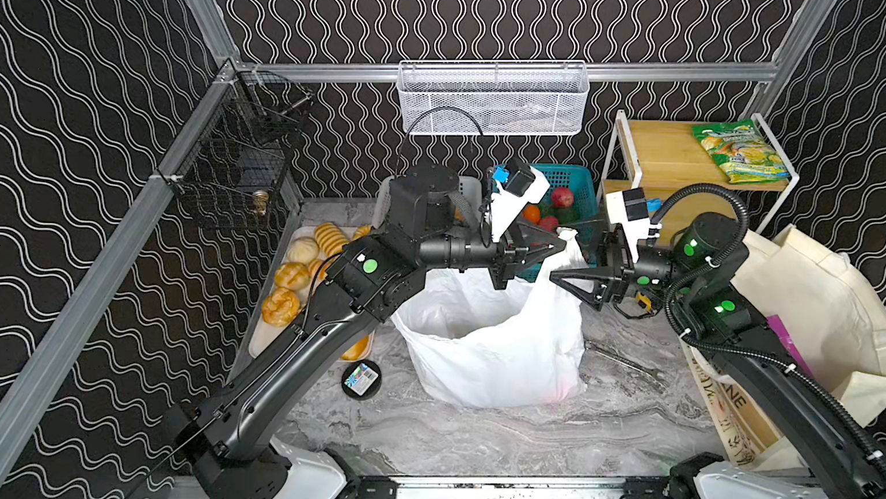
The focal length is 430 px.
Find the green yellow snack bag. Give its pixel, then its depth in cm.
(744, 156), 80.0 cm
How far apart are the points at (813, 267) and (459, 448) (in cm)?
73.2
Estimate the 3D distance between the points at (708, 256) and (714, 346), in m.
0.110
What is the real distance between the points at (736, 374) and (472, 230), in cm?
35.6
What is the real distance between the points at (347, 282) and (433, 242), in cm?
10.6
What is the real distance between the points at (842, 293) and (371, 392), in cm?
89.8
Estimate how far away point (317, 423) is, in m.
0.849
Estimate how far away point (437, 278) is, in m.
0.801
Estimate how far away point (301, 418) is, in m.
0.857
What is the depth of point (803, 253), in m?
0.783
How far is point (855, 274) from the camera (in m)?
0.751
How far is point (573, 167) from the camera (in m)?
1.169
